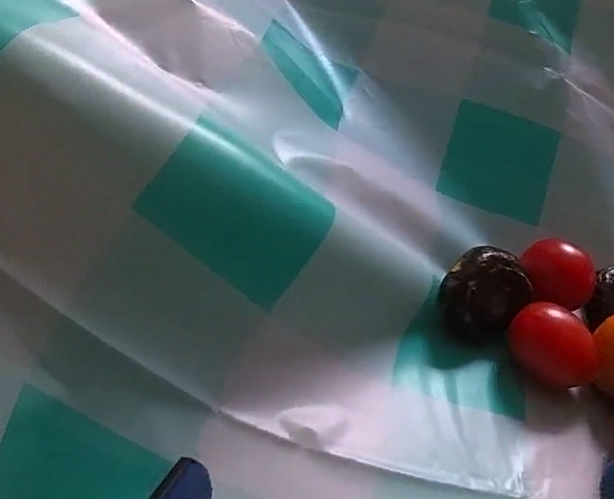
- I want to know how far the point at (476, 334) is from the camera.
- 186 mm
- Please report the distance between the lens and the point at (161, 196).
- 127 mm
- Estimate how far from the lens the green-and-white checked tablecloth located at (449, 169) is.
- 233 mm
- What depth does the camera see the point at (137, 379) at?
- 130 mm
